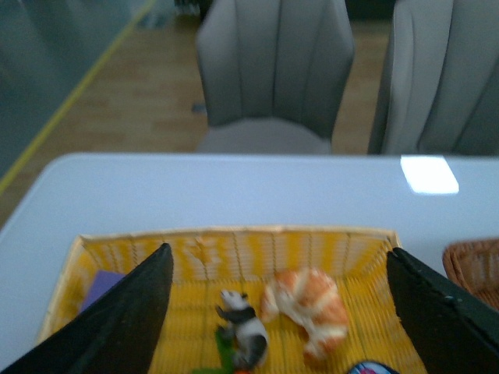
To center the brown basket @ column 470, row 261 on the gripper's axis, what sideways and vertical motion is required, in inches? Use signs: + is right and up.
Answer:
10.2, -7.4
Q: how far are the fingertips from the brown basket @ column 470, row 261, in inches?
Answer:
14.9
